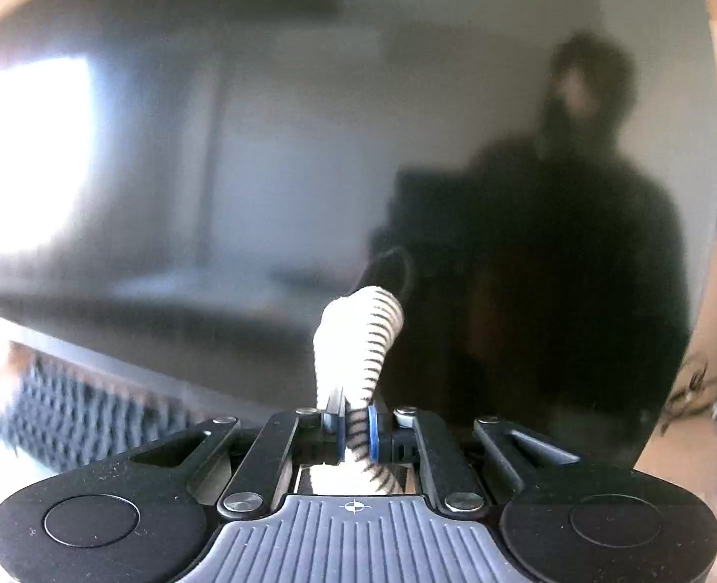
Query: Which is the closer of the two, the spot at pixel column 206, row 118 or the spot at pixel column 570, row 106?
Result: spot at pixel column 570, row 106
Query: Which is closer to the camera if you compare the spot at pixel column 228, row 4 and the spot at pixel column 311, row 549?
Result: spot at pixel column 311, row 549
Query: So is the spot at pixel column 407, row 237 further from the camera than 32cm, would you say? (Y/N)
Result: N.
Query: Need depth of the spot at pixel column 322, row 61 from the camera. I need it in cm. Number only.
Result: 20.2
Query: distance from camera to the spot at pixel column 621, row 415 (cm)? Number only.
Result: 20.3
